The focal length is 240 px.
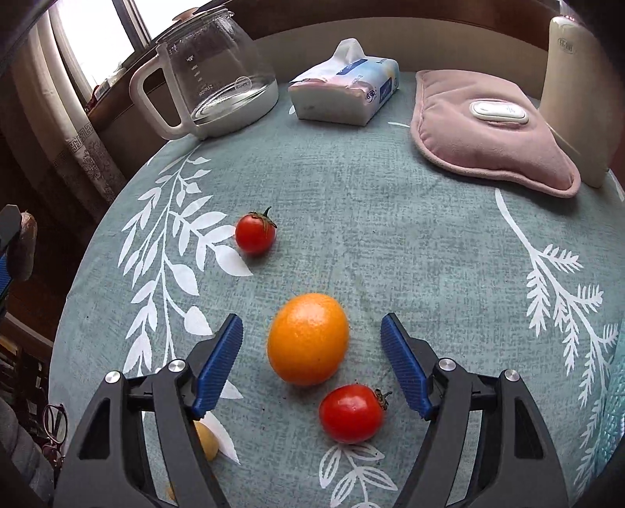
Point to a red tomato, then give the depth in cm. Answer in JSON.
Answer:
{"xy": [350, 413], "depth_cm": 8.2}

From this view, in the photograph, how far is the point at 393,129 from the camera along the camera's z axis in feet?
0.667

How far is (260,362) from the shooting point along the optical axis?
0.126m

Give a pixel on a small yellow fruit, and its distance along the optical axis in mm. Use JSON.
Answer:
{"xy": [206, 440], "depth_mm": 93}

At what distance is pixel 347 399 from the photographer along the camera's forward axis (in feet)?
0.286

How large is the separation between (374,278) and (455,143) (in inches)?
5.07

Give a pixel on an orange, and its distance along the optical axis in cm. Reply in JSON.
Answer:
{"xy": [307, 338], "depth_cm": 9.5}

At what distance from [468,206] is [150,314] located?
0.257 metres

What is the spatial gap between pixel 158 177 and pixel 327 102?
0.241m

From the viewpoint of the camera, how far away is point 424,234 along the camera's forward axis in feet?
0.457

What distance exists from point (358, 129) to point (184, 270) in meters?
0.211

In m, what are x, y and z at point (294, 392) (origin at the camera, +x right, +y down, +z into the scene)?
(-0.008, 0.073, 0.113)

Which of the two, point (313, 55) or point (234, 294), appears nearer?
point (234, 294)

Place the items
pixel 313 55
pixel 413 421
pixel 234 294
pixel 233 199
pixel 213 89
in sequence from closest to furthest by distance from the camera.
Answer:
pixel 413 421 < pixel 234 294 < pixel 233 199 < pixel 213 89 < pixel 313 55

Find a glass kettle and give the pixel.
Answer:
(213, 74)

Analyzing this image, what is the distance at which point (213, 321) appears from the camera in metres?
0.147

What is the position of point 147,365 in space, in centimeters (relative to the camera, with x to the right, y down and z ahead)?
(-12.4, 8.3, 13.9)

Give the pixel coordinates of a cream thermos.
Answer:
(574, 90)

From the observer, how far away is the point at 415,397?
68mm

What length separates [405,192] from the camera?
158 mm

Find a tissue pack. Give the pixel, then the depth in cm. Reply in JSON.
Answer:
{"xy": [345, 92], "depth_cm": 19.5}

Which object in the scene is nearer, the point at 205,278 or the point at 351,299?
the point at 351,299

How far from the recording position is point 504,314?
0.100 metres
